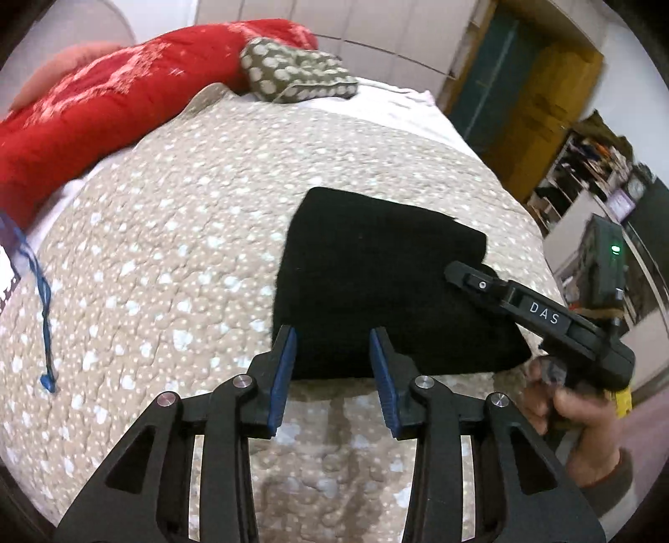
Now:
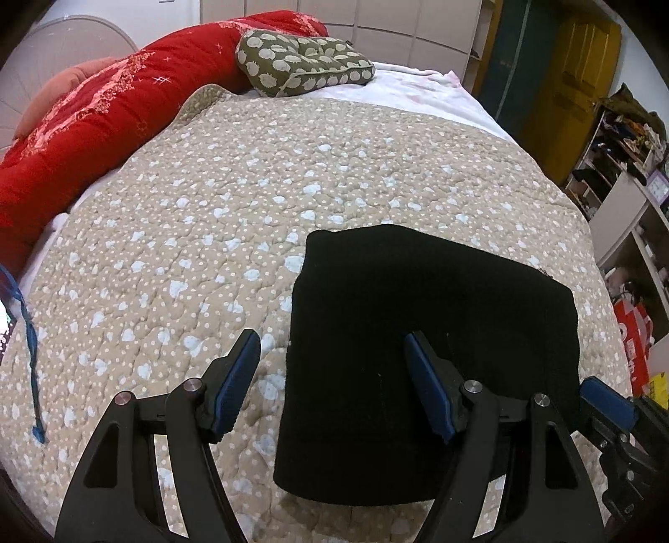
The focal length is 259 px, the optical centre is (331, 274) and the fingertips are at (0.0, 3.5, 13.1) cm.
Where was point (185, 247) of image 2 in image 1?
[215, 214]
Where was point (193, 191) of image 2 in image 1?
[214, 173]
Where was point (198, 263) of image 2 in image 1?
[230, 226]
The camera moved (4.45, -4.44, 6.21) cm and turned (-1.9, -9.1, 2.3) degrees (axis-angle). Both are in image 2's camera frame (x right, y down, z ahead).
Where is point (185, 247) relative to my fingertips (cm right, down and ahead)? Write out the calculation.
In image 1: (215, 214)
Lens distortion: too large to triangulate
Estimated depth: about 20.1 cm
Right of the camera: about -12.8 cm
Down from the camera: about -2.3 cm
From the fingertips = (right, down, depth) - fingertips = (-12.8, -2.3, 20.1) - (0.0, 3.5, 13.1) = (-12.8, -5.8, 7.0) cm
Between the fingers? no
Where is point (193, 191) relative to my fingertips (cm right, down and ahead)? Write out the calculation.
In image 1: (214, 173)
Lens distortion: significant, but it mostly cancels in the depth
Corrected for the turn = (214, 173) rotated by (1.9, 9.1, -2.3) degrees = (256, 173)
Shift in x = 256 - 193 = 63 px
Pixels from centre = 256 - 331 = -75 px
Depth = (focal length * move right - pixels from centre * move ahead) / shift = (259 * 4.45 - (-75) * 6.21) / 63 = (1152.55 - (-465.75)) / 63 = 1618.3 / 63 = 25.7 cm
Right of the camera: about -15.9 cm
Down from the camera: about -9.5 cm
From the fingertips = (right, down, depth) - fingertips = (-15.9, -9.5, 25.7) - (0.0, 3.5, 13.1) = (-15.9, -13.0, 12.6) cm
Between the fingers? no
